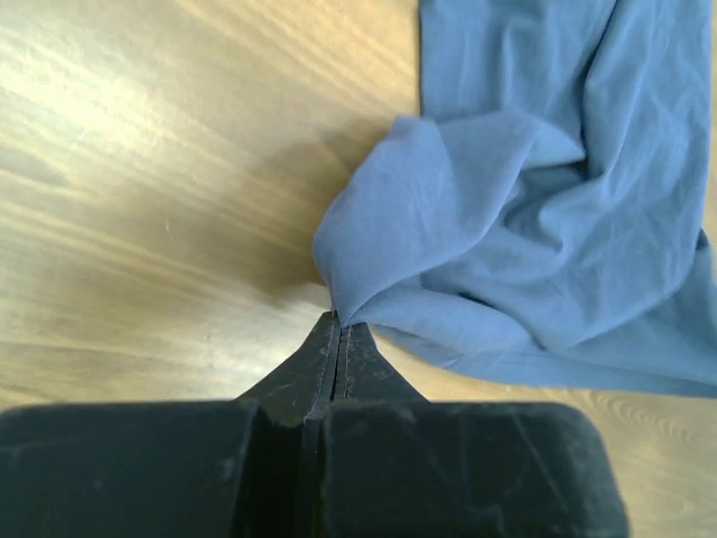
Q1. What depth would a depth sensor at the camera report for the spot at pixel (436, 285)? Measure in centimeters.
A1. approximately 24 cm

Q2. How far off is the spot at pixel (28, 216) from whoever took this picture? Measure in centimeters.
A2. approximately 16 cm

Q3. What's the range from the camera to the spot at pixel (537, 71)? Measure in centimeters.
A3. approximately 25 cm

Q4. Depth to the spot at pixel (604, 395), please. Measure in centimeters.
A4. approximately 36 cm

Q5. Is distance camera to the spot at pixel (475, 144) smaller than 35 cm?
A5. yes

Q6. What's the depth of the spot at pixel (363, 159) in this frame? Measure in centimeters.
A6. approximately 22 cm

